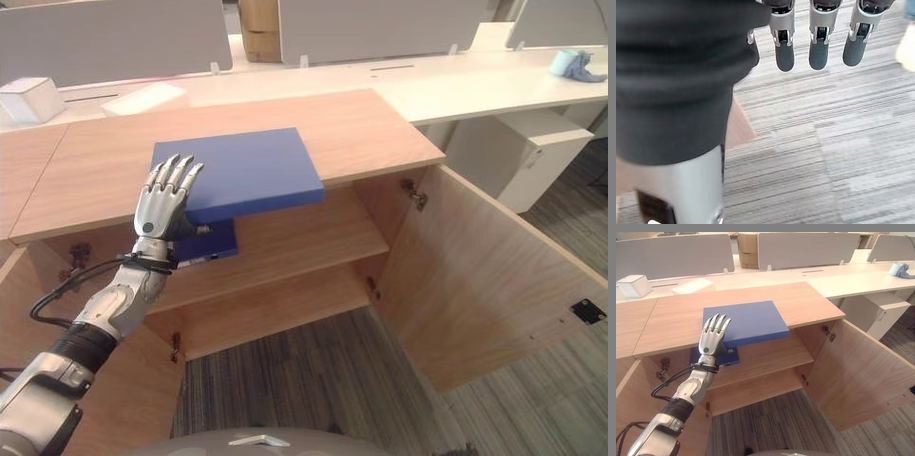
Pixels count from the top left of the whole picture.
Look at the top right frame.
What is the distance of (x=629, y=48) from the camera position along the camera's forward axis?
50mm

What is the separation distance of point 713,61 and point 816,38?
123 mm

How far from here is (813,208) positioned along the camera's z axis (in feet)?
1.729

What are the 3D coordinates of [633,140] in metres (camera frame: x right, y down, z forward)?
(-0.033, 0.007, 0.059)

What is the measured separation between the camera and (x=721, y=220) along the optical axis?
82 mm

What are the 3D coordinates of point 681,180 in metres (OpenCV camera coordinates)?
(-0.024, 0.019, 0.066)

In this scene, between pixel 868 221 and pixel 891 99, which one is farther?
pixel 891 99

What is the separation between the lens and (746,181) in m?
0.583

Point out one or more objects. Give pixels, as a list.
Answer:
- carpet (903,185)

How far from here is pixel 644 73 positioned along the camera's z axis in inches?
2.05

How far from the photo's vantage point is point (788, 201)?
543mm

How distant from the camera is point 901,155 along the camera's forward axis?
1.843ft

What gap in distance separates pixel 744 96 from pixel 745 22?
2.176 feet

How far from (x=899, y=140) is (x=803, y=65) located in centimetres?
35.0

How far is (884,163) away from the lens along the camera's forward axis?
1.829 ft

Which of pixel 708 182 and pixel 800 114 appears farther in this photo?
pixel 800 114

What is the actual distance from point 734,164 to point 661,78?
1.898 ft

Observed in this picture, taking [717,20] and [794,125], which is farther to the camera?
[794,125]
